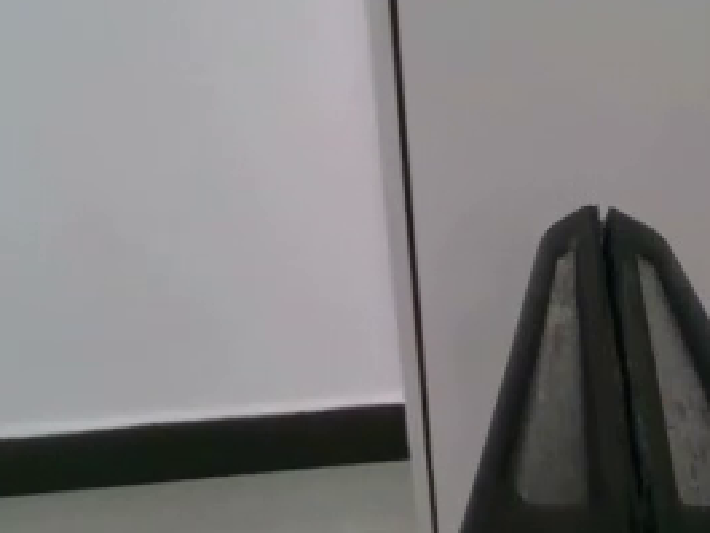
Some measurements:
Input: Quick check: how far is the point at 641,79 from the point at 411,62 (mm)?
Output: approx. 83 mm
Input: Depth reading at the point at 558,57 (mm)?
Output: approx. 301 mm
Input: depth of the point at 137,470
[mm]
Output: approx. 710 mm
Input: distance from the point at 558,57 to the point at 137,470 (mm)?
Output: approx. 521 mm
